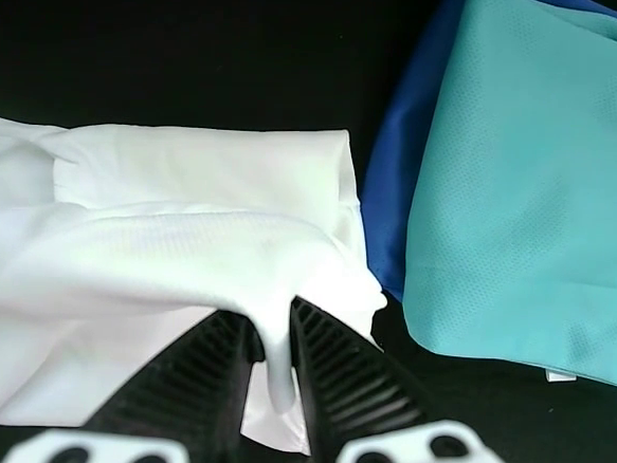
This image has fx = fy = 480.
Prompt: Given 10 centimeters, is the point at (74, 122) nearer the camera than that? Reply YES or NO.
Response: NO

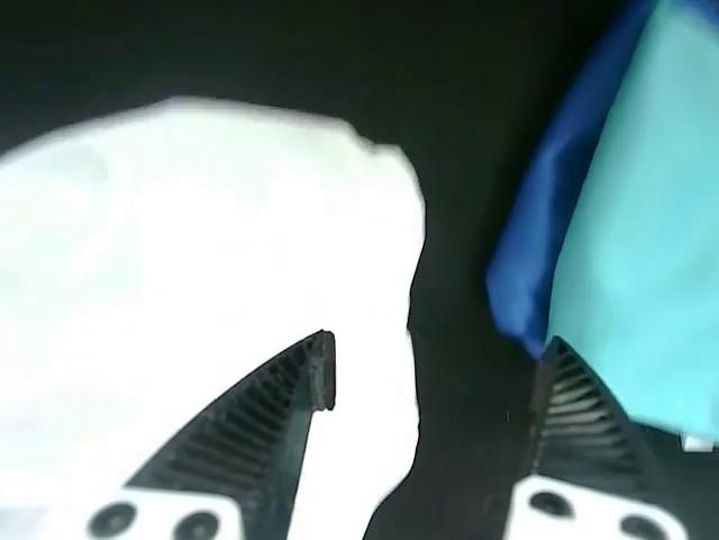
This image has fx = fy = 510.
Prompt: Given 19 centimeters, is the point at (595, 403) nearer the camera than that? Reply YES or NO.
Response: YES

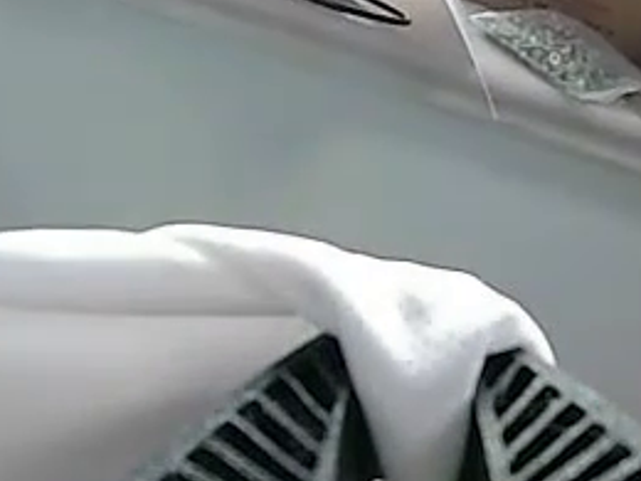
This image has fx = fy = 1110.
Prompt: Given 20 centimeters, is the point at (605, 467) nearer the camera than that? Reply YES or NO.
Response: YES

